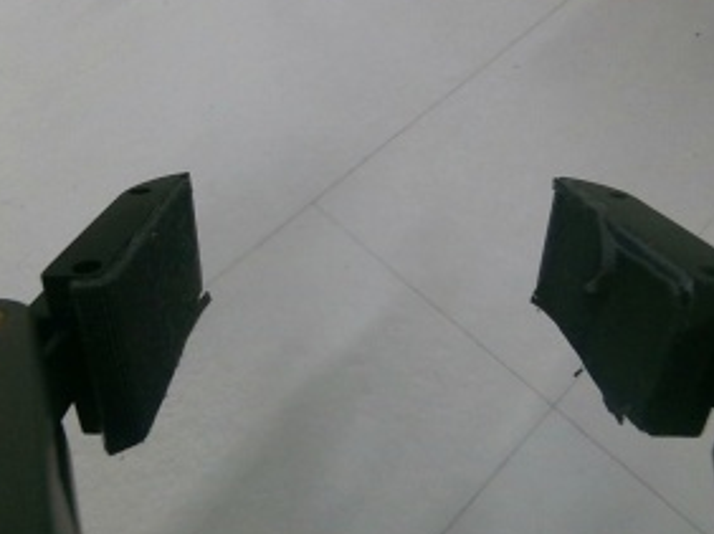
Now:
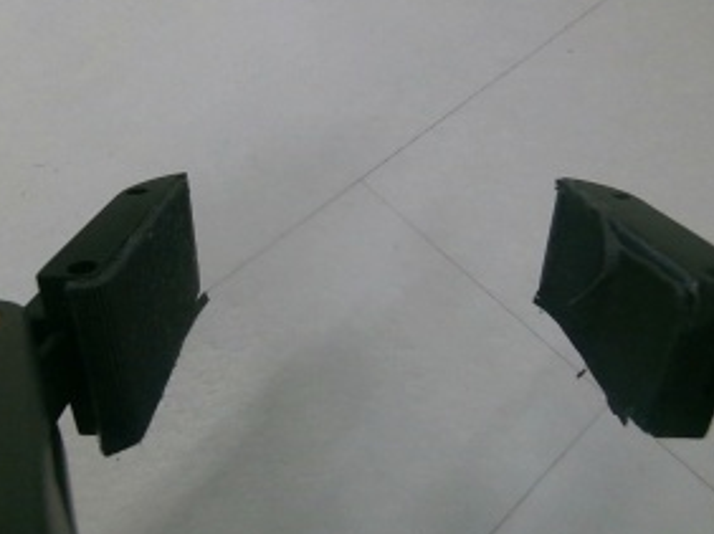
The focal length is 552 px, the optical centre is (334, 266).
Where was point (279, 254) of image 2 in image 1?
[236, 278]
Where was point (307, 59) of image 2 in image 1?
[263, 86]
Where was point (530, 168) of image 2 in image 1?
[476, 184]
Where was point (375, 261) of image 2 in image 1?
[328, 281]
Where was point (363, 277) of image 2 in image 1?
[316, 296]
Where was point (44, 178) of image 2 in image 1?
[11, 214]
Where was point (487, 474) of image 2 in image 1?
[435, 483]
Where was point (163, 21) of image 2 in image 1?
[125, 55]
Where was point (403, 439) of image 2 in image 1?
[355, 452]
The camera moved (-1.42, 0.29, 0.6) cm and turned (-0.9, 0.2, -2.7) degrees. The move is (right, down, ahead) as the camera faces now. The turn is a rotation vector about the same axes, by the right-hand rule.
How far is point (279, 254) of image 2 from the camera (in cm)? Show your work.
In image 1: (236, 278)
Lens distortion: small
Without the rotation = (236, 278) rotated by (0.9, -0.2, 2.7) degrees = (234, 265)
Disparity in x = 234 - 279 = -45 px
Pixels from centre = 234 - 334 = -100 px
Depth = (focal length * move right - pixels from centre * move ahead) / disparity = (552 * (-1.42) - (-100) * 0.6) / (-45) = (-783.84 - (-60)) / (-45) = -723.84 / (-45) = 16.1 cm
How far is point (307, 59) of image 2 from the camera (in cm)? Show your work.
In image 1: (263, 86)
Lens distortion: small
Without the rotation = (263, 86) rotated by (0.9, -0.2, 2.7) degrees = (269, 73)
Disparity in x = 269 - 307 = -38 px
Pixels from centre = 269 - 334 = -65 px
Depth = (focal length * move right - pixels from centre * move ahead) / disparity = (552 * (-1.42) - (-65) * 0.6) / (-38) = (-783.84 - (-39)) / (-38) = -744.84 / (-38) = 19.6 cm
